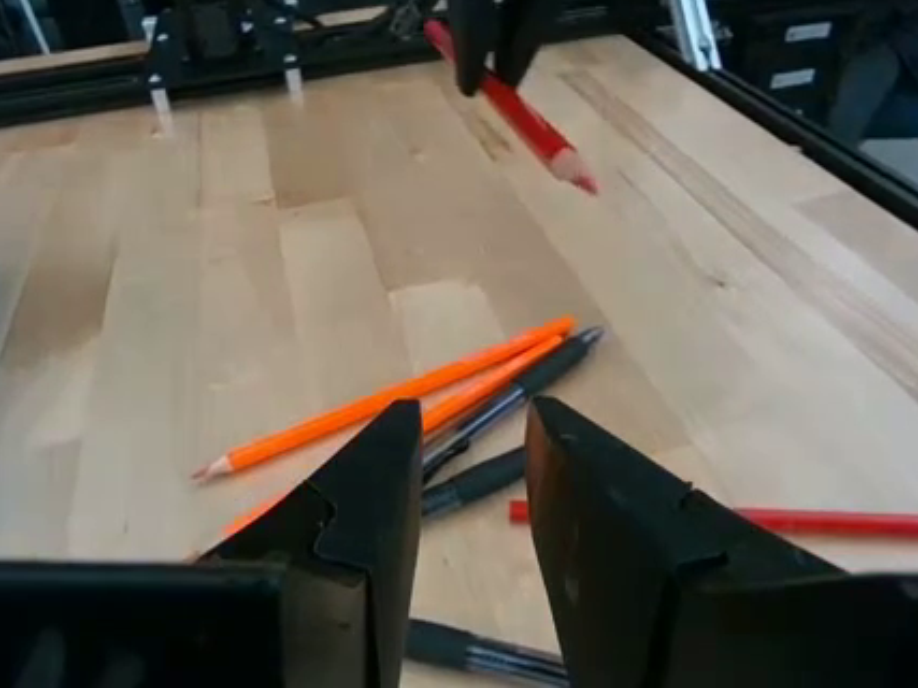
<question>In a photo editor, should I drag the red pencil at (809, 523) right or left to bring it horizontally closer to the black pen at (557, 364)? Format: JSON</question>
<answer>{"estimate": "left"}</answer>
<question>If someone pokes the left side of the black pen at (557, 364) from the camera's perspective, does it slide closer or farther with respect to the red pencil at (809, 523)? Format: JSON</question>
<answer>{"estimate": "closer"}</answer>
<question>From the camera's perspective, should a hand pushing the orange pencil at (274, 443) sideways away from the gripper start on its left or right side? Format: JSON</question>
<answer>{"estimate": "right"}</answer>
